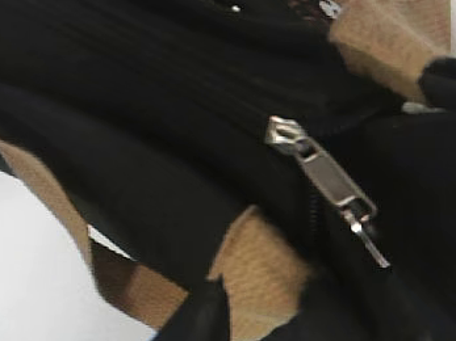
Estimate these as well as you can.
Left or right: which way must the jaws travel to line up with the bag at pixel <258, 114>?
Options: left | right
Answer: left
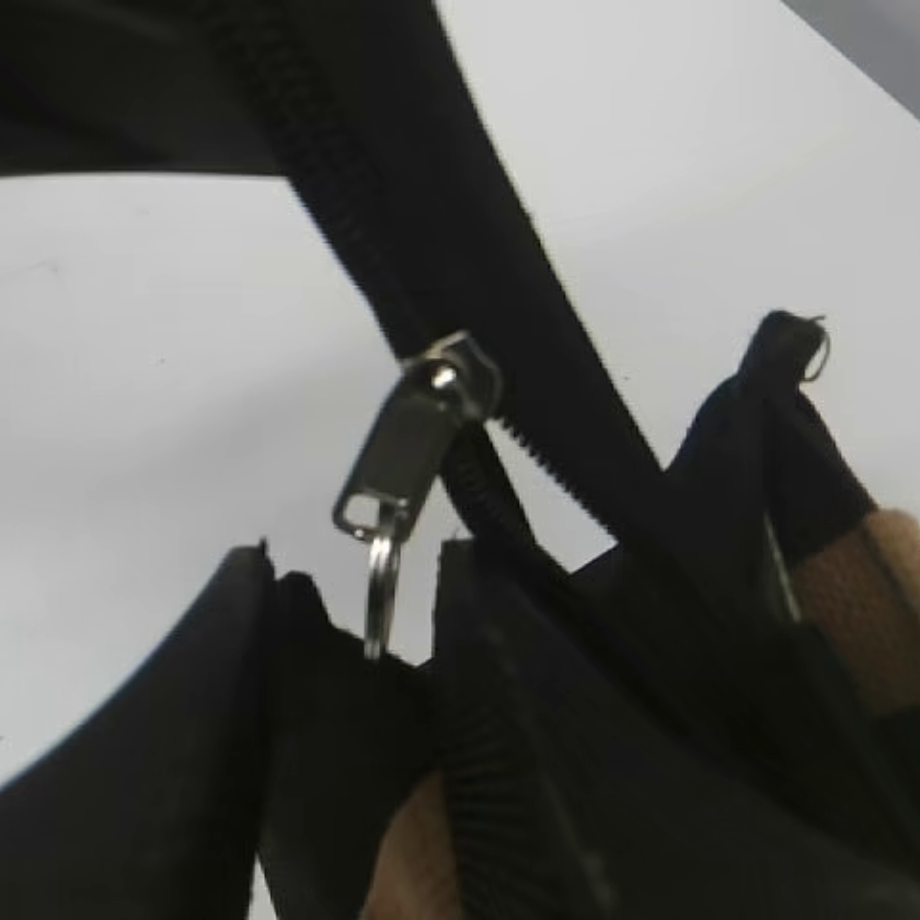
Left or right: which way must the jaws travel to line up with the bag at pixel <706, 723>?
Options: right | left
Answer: right
